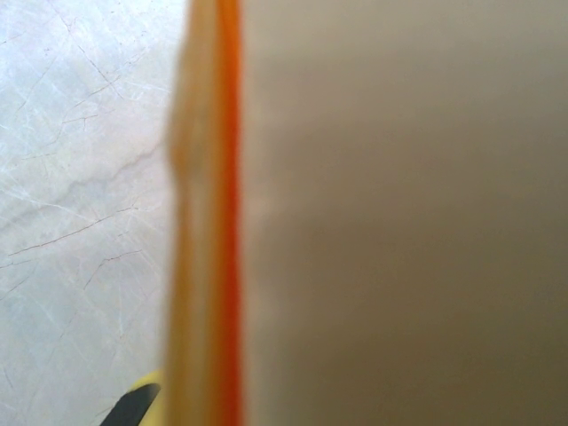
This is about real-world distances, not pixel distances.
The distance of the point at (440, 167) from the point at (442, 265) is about 4 cm.
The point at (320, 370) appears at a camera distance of 7 cm.
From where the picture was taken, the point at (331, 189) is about 12 cm away.
